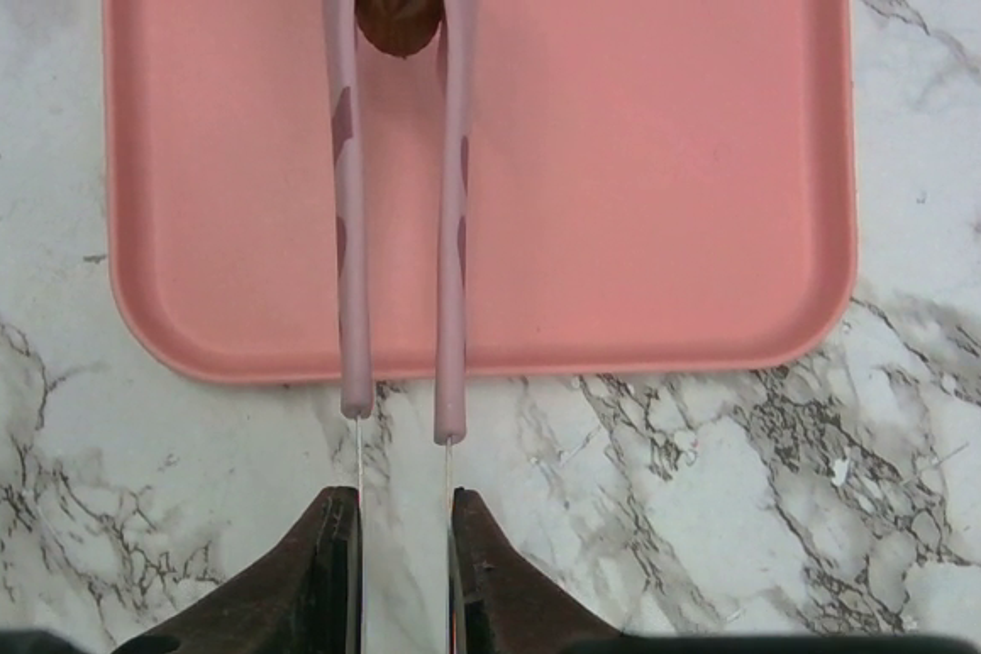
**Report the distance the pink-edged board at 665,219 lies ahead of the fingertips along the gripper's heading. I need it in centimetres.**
11.1 cm more.

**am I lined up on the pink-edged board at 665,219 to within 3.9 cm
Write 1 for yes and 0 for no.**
0

